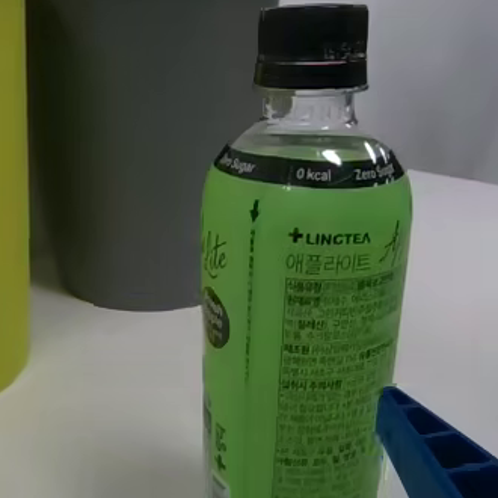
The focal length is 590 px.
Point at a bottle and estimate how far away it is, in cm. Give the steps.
Pixel: (308, 337)
Edge pixels: (202, 313), (400, 313)
Size in the image = 400 − 202 = 198 px
Real size ≈ 6.0 cm
Distance = focal length × real size ÷ size in the image = 590 × 6.0 ÷ 198 = 17.9 cm
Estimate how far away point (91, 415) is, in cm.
32.6
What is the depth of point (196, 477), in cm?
28.0
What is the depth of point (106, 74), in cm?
36.6
